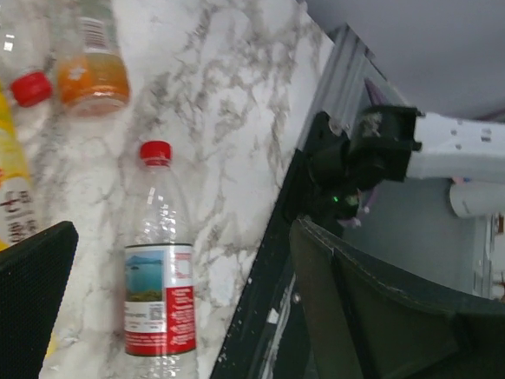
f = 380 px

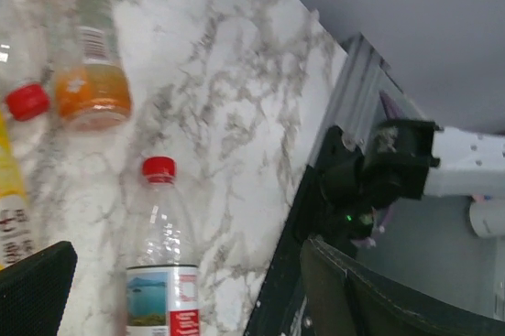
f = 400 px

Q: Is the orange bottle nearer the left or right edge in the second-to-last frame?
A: Left
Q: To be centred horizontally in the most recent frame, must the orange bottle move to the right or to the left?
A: Right
